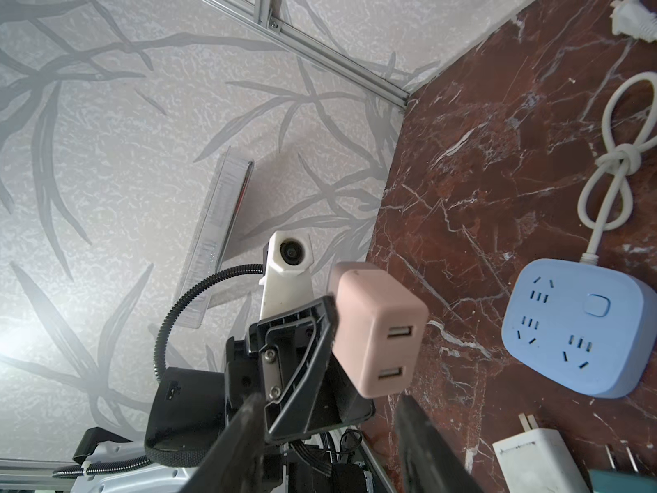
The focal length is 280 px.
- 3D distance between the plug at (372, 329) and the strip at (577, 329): 235 mm
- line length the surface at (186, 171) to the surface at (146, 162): 80 mm
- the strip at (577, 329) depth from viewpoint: 233 mm
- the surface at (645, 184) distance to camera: 243 mm
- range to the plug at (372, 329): 103 mm
